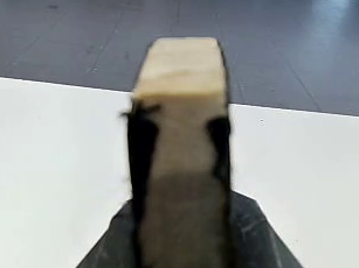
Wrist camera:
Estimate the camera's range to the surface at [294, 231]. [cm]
25.8
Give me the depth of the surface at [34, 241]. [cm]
23.2
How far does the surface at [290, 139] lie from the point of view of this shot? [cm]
37.8
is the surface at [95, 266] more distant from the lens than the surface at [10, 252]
No.
